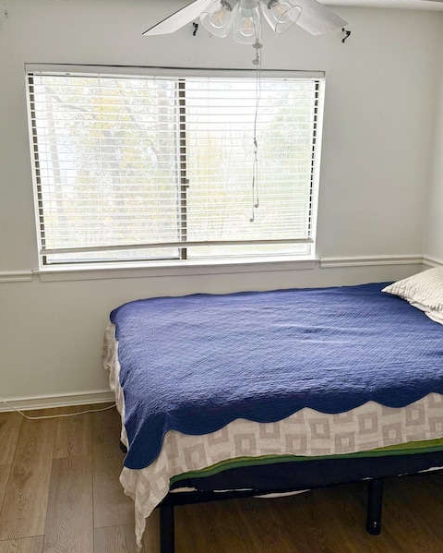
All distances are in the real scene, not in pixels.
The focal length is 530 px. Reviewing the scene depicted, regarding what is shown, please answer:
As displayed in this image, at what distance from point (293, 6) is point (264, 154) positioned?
1662 millimetres

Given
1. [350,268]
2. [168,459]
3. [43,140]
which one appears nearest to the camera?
[168,459]

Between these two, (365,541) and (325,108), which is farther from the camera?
(325,108)

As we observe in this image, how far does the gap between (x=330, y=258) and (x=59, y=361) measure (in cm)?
186

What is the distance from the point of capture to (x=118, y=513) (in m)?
2.31

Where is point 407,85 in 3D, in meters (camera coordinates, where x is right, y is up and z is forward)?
(1.20, 1.23, 3.44)

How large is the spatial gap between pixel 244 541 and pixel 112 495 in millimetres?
642

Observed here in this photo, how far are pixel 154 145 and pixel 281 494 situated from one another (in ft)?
6.65

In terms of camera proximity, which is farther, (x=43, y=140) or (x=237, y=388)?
(x=43, y=140)

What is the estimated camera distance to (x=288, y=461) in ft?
6.57

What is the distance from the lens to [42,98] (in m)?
2.94

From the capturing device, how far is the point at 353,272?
3659 millimetres

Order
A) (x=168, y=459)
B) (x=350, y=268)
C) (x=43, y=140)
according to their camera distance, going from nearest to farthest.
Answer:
(x=168, y=459) < (x=43, y=140) < (x=350, y=268)

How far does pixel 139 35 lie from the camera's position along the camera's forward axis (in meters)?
2.97

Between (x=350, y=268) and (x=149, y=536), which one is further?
(x=350, y=268)

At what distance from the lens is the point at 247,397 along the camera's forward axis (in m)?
2.00

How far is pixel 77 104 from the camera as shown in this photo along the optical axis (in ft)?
9.77

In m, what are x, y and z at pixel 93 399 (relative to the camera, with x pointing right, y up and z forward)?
(-0.80, -0.76, 3.30)

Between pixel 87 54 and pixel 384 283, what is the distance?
91.8 inches

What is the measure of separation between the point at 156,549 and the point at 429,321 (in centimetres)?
176

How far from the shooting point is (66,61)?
2896 millimetres

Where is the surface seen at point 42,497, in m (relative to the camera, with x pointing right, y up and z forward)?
(-0.81, -1.00, 2.41)

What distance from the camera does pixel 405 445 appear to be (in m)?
2.11
